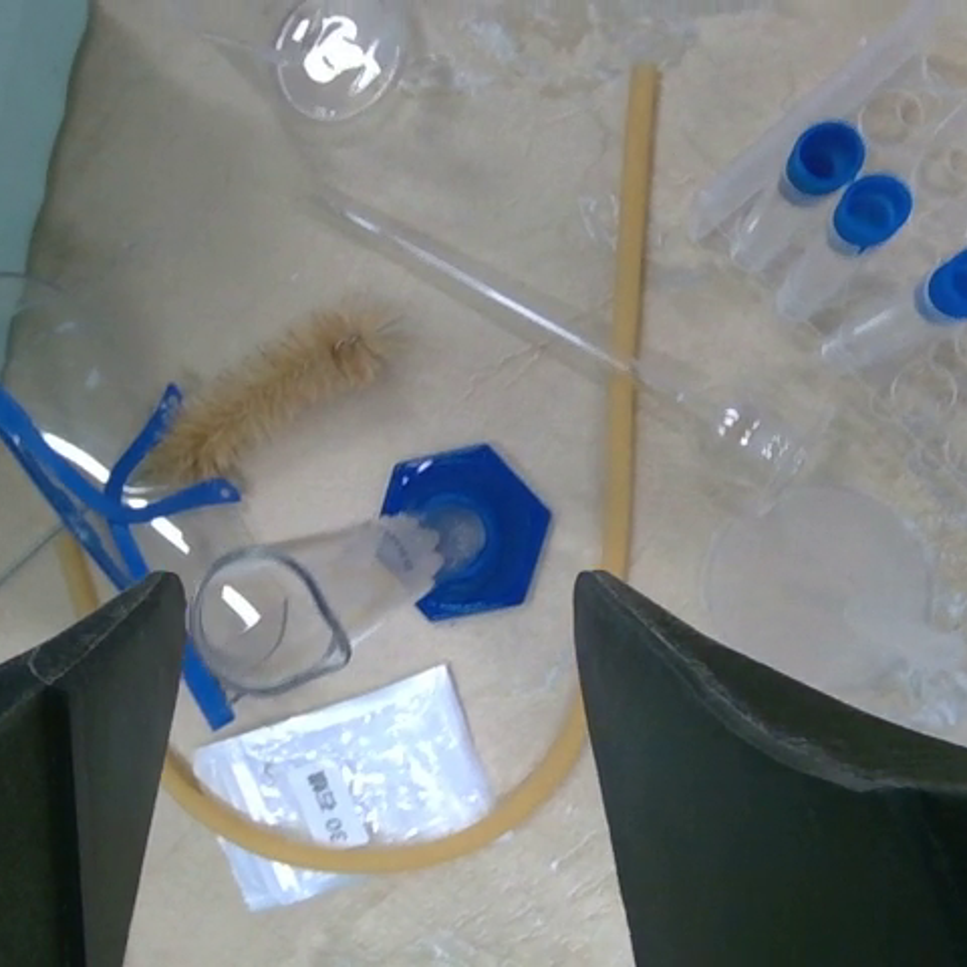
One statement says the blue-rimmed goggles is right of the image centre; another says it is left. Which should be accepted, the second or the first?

The second

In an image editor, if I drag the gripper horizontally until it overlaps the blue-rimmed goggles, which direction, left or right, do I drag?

Left

